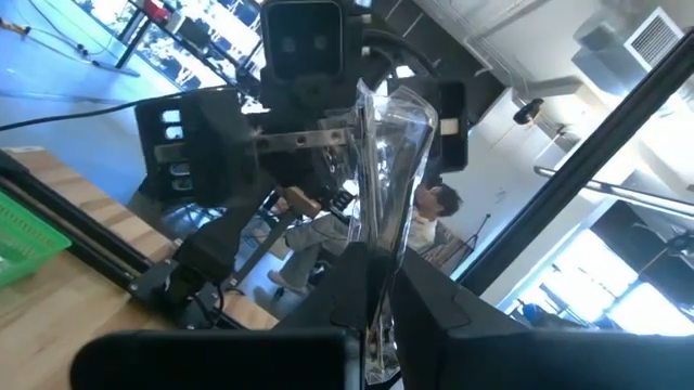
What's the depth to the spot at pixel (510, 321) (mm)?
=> Approx. 61 millimetres.
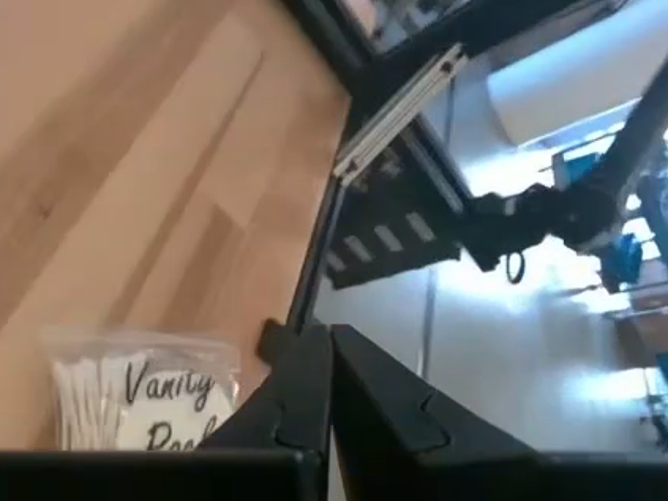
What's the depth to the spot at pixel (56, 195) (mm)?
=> Approx. 225 millimetres.
